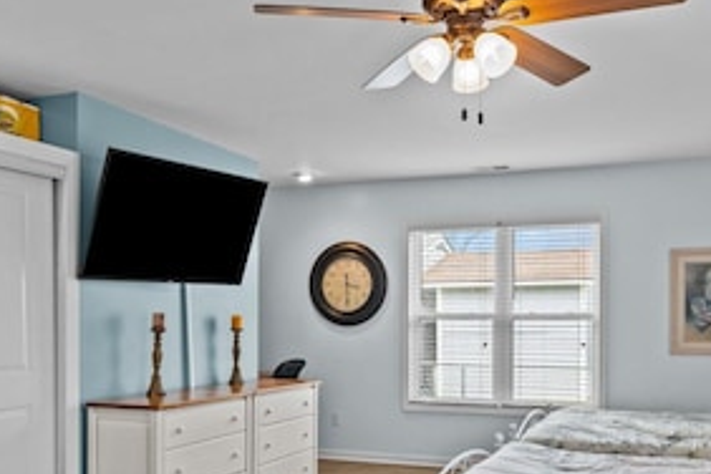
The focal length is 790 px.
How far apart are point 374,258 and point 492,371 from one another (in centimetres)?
144

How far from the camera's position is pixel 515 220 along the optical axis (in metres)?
6.53

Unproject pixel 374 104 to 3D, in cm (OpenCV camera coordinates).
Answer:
(11, -72, 447)

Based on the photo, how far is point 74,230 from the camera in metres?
4.32

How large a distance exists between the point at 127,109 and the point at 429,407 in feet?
11.6

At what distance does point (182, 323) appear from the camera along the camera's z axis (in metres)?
5.17

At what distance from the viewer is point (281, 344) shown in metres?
7.35

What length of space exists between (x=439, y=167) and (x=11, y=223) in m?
3.30

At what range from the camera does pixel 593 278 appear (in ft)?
20.5

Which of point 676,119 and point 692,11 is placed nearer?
point 692,11

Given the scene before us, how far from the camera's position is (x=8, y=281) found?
4.06m

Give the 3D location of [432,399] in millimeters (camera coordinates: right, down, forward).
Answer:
(668, 1415, 6672)

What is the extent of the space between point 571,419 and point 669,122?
1.98m

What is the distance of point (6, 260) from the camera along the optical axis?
4057mm

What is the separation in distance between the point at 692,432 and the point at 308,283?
3685 millimetres

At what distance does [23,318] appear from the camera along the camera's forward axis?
4.14 m

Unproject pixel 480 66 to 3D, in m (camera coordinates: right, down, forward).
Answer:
(0.38, -0.50, 2.43)

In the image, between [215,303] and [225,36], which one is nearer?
[225,36]

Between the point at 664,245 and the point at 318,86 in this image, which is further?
the point at 664,245

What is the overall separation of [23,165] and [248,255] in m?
1.80

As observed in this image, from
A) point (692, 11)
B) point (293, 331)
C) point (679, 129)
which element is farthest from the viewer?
point (293, 331)

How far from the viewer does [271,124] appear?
16.3 feet

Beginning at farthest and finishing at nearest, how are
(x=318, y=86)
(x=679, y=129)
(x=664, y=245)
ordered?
(x=664, y=245), (x=679, y=129), (x=318, y=86)
